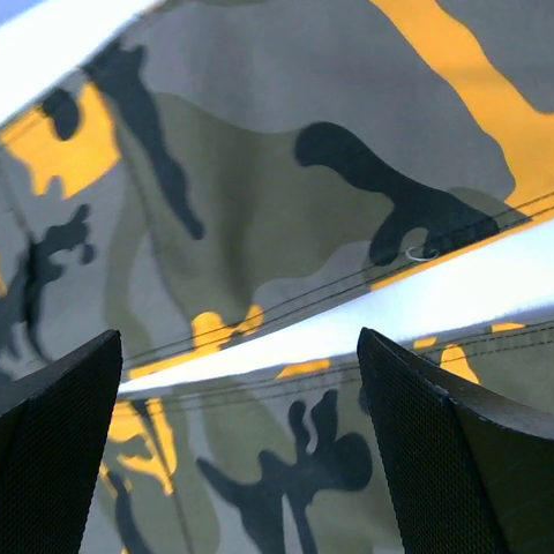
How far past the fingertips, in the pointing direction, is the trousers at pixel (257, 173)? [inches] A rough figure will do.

5 in

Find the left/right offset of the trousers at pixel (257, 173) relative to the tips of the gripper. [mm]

right 11 mm

